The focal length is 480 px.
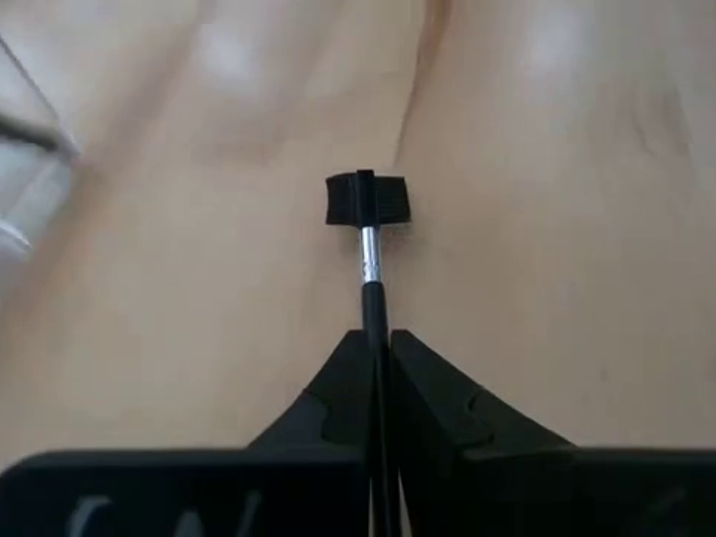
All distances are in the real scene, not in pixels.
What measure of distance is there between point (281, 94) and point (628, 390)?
0.549 feet

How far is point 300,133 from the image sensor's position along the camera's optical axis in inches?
7.29

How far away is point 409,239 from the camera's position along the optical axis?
0.475 ft

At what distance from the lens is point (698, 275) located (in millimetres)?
125

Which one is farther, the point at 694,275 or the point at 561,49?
the point at 561,49

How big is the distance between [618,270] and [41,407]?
0.511 ft

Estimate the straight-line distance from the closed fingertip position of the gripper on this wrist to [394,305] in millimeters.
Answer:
24

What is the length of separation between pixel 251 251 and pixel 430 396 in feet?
0.297

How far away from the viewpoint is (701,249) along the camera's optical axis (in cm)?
13.0

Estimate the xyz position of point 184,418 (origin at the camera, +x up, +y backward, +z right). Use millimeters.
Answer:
(-37, -116, -43)

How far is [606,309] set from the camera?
12.3cm

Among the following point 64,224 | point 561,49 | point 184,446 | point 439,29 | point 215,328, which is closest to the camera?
point 184,446

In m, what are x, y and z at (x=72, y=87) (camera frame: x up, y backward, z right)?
(0.091, -0.236, -0.144)

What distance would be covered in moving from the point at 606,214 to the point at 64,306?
164 millimetres

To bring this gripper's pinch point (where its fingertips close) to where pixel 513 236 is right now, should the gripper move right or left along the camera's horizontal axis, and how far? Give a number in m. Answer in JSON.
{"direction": "right", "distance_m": 0.039}

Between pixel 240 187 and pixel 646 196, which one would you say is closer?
pixel 646 196

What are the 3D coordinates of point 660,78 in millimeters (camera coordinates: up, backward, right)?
(68, -176, 108)

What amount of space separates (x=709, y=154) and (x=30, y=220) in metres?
0.229

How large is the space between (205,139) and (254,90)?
1.38 inches

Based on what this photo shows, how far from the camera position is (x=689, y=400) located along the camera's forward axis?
0.350ft

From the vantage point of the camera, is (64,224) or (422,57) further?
(422,57)

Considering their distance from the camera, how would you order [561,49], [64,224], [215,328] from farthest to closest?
1. [561,49]
2. [64,224]
3. [215,328]

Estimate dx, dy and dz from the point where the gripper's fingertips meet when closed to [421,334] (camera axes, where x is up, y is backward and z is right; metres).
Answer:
(0.003, -0.015, 0.011)

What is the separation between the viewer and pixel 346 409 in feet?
0.227

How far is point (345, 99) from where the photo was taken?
7.69 inches

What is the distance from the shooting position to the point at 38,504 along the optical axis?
35mm

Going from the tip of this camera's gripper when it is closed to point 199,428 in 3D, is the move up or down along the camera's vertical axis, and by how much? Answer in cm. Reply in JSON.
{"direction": "down", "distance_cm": 1.9}
